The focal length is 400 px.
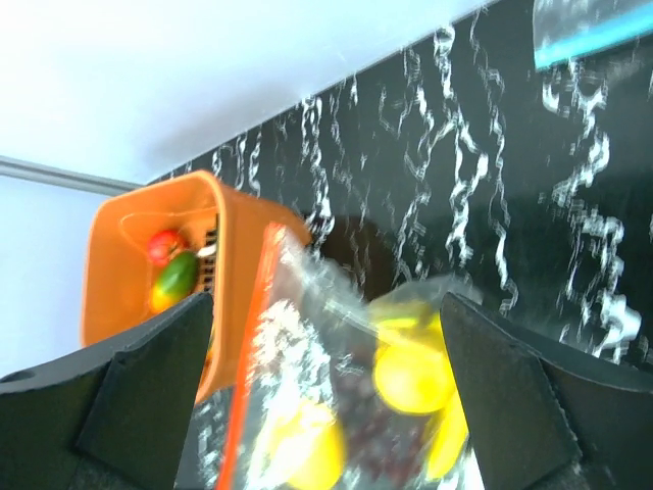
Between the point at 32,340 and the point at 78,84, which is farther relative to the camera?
the point at 32,340

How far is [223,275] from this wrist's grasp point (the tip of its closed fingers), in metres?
0.297

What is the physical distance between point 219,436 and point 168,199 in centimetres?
39.6

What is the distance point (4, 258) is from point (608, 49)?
3.117 ft

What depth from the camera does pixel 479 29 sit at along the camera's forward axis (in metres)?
0.446

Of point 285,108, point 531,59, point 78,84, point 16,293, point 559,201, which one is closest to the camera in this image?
point 559,201

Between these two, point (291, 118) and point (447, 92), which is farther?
point (291, 118)

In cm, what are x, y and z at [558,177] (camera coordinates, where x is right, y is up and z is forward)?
(22.0, 7.0, 38.2)

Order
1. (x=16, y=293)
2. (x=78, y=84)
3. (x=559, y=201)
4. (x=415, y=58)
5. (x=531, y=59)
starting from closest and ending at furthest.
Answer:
(x=559, y=201), (x=531, y=59), (x=415, y=58), (x=78, y=84), (x=16, y=293)

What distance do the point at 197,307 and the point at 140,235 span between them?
0.654m

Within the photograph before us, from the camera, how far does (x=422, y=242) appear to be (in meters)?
0.465

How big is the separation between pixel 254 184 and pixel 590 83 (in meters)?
0.478

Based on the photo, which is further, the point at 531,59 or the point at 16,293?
the point at 16,293

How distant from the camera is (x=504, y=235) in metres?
0.408

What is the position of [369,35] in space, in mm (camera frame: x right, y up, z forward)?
(48, 262, 485)

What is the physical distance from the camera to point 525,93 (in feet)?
1.337

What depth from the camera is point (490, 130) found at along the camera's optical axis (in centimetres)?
42.8

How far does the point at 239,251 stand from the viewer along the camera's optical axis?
0.449 meters

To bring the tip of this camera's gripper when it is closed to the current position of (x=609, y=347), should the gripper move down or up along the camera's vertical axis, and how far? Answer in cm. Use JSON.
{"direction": "down", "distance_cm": 6.6}

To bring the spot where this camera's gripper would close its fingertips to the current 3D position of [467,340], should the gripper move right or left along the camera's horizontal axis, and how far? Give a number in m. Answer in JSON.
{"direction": "right", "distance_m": 0.044}

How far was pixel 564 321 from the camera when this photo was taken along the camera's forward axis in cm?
36.7

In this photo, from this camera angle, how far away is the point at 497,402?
0.102m

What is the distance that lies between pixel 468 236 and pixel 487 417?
1.132 feet

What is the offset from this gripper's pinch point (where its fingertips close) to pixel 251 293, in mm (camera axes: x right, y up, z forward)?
(-89, -31, 311)

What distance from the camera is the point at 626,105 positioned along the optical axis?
13.86 inches

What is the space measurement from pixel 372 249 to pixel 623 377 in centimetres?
43.4

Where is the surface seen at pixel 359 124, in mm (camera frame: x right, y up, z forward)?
(39, 170, 541)
